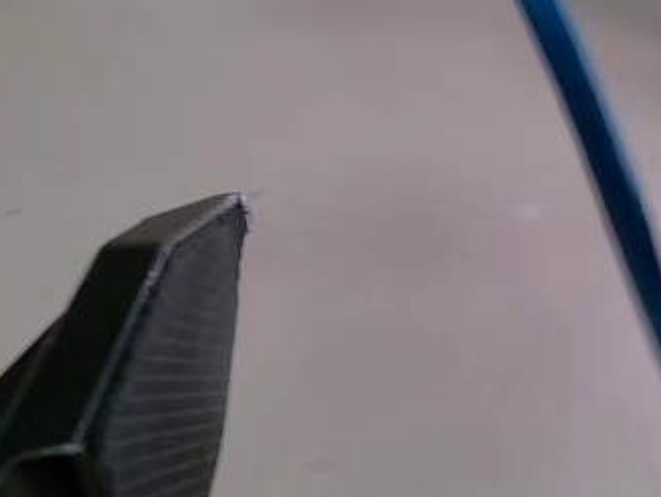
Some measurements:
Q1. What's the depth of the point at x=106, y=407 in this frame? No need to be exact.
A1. 6 cm

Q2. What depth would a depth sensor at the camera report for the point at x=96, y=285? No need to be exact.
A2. 7 cm

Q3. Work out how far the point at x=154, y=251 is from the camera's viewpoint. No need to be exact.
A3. 8 cm

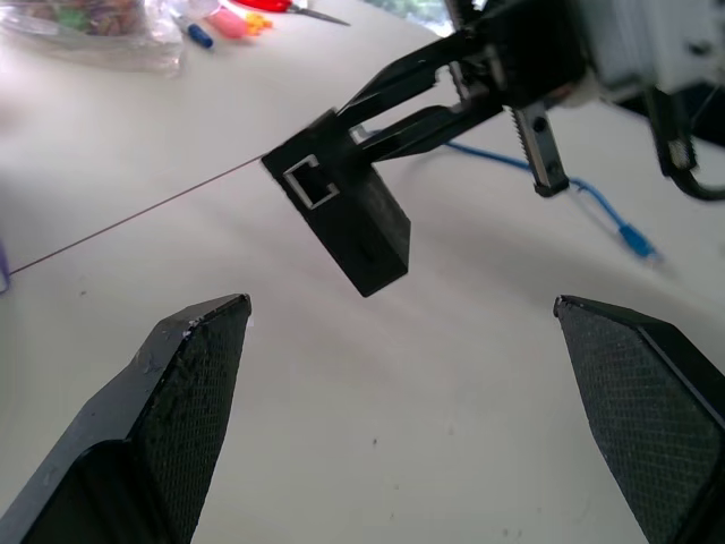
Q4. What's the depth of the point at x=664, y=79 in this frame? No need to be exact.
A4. 14 cm

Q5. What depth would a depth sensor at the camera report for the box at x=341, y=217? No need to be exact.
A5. 15 cm

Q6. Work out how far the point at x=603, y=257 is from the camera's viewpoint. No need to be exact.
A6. 31 cm

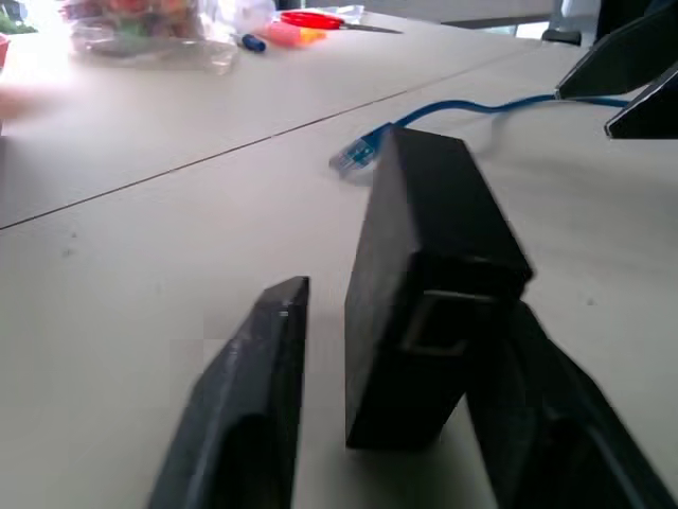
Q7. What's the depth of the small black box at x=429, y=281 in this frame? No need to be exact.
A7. 6 cm

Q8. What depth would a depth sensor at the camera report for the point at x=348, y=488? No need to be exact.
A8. 9 cm

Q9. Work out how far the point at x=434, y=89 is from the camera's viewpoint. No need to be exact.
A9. 35 cm

